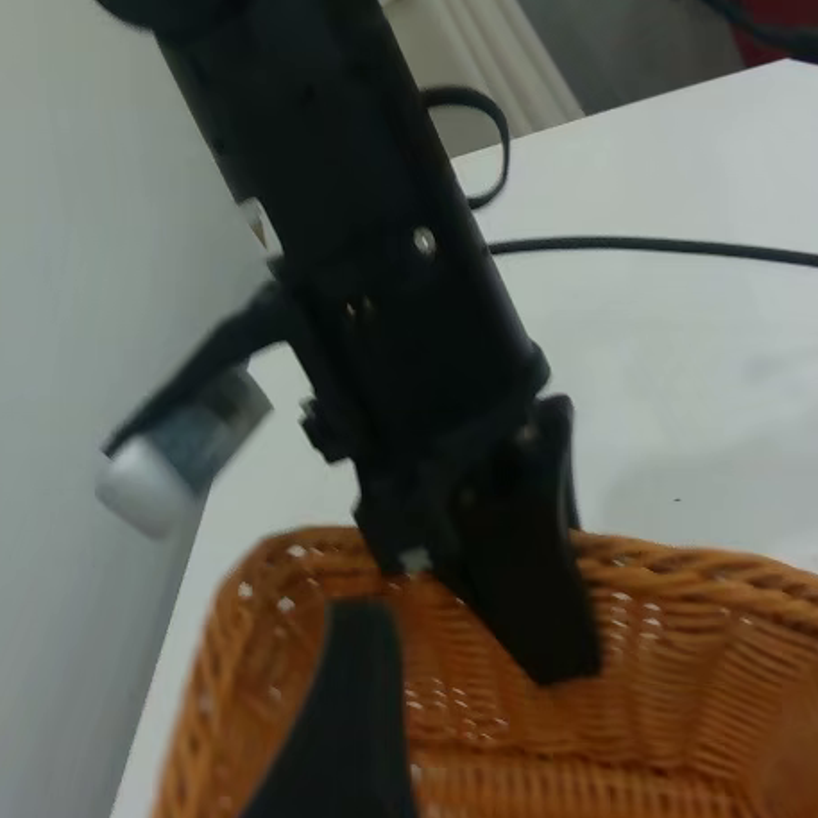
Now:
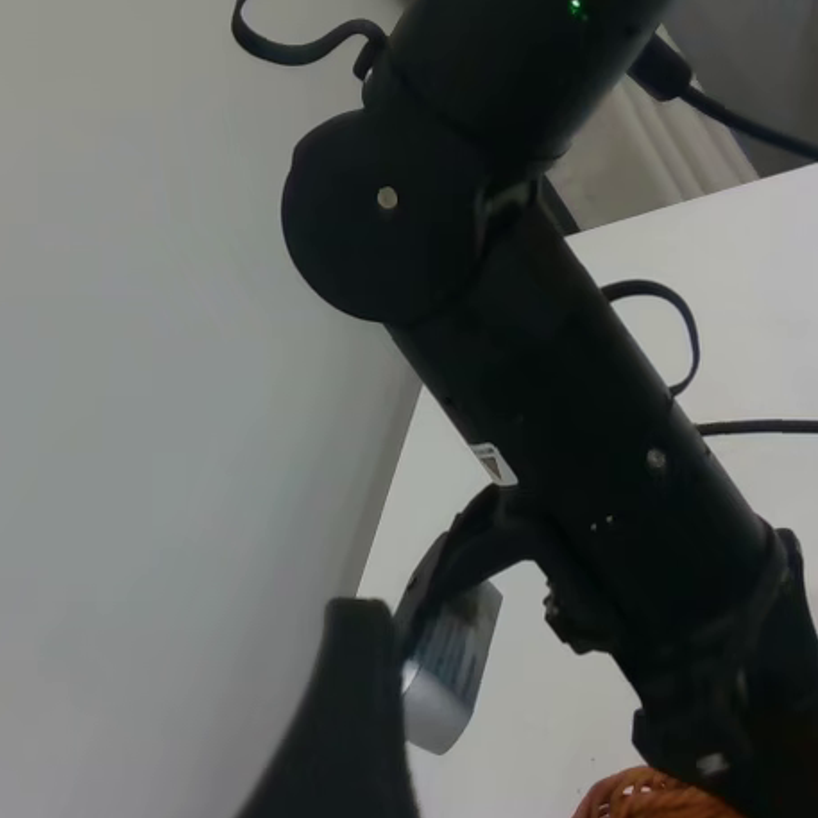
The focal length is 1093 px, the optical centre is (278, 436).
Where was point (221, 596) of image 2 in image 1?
[57, 544]
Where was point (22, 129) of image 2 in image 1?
out of view
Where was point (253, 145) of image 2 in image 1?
[82, 75]
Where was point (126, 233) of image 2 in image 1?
out of view
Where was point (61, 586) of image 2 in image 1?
out of view
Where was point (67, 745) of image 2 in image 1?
out of view
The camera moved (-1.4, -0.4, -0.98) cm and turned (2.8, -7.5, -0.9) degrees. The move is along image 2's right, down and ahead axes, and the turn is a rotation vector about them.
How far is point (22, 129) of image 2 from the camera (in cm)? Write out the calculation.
Same point in image 1: out of view, so can't triangulate
Estimated depth ~ 72.4 cm
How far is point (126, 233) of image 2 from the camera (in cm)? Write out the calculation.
Same point in image 1: out of view, so can't triangulate
Estimated depth ~ 78.1 cm
